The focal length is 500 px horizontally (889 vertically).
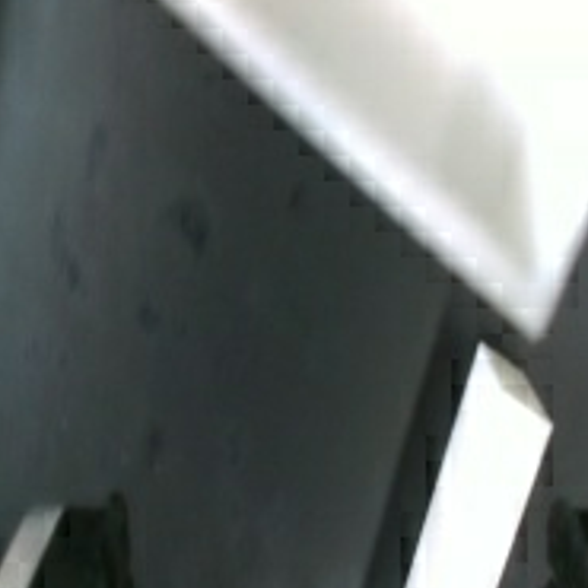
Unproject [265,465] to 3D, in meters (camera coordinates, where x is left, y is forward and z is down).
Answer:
(0.013, 0.233, 0.045)

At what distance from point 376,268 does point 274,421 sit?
61mm

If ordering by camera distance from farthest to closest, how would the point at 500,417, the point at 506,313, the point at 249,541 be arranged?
1. the point at 249,541
2. the point at 506,313
3. the point at 500,417

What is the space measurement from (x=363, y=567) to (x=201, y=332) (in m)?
0.10

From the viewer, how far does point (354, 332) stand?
0.22m

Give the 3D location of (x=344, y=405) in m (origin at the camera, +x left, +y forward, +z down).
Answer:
(-0.023, 0.227, 0.028)

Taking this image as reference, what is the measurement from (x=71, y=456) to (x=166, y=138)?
0.318 ft

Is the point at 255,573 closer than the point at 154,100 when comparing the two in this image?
No

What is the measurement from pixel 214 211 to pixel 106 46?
56 millimetres

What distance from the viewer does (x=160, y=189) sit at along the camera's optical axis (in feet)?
0.70

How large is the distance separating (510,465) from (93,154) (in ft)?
0.60

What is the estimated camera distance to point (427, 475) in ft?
0.76

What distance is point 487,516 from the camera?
0.20 meters

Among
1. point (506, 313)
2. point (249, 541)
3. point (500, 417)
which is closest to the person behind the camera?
point (500, 417)

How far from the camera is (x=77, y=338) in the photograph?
22.5 cm

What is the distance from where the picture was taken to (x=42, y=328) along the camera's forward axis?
22.5 centimetres

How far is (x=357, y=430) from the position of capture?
0.23 meters

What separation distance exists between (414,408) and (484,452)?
0.116 ft

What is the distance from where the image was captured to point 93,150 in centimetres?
21.0

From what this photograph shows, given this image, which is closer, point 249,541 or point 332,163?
point 332,163

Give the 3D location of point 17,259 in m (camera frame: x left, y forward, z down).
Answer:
(0.119, 0.220, -0.009)

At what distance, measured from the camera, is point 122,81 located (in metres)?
0.20

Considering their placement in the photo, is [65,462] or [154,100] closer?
[154,100]
